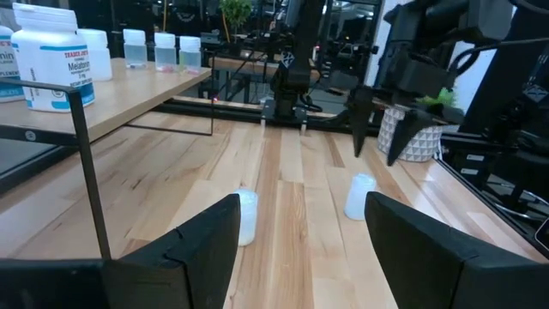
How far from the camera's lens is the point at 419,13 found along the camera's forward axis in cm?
33.9

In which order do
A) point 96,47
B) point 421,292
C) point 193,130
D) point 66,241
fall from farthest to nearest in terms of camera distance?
1. point 193,130
2. point 96,47
3. point 66,241
4. point 421,292

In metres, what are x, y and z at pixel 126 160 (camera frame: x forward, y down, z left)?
(0.482, 0.006, 0.263)

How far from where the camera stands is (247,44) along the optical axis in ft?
7.058

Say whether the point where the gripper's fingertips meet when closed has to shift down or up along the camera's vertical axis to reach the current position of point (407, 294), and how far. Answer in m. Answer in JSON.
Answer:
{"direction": "down", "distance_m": 0.020}

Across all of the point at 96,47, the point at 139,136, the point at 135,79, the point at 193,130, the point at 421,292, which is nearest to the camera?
the point at 421,292

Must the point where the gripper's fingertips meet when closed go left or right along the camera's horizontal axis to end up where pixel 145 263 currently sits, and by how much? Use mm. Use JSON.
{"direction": "left", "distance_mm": 37}

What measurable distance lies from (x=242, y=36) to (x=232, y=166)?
79.31 inches

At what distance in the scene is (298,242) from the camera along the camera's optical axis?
1.120 ft

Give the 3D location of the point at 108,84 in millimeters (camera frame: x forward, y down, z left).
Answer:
(356, -94, 218)

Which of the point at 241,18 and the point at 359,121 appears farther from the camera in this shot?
the point at 241,18

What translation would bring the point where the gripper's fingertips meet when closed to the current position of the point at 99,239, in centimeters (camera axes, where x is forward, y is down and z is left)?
(13.8, 5.5, 17.0)

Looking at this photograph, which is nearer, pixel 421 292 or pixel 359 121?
pixel 421 292

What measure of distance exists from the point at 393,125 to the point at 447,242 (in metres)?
0.614

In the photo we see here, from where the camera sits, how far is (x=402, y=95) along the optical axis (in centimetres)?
34.8

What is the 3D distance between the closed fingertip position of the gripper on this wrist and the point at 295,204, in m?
0.312

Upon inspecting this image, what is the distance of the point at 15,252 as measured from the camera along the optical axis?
11.03 inches

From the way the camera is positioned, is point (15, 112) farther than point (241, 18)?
No

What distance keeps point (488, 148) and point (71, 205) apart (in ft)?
3.006

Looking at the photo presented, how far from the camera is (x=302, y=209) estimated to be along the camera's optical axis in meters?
0.409

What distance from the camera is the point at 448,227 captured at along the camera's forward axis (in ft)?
0.246

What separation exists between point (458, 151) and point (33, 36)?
859 mm

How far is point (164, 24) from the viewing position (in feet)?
11.482

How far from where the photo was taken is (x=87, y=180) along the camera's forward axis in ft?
0.735

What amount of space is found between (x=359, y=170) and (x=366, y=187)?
17.8 centimetres

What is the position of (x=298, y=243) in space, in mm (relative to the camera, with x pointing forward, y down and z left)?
(340, 105, -26)

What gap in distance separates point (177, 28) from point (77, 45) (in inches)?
148.14
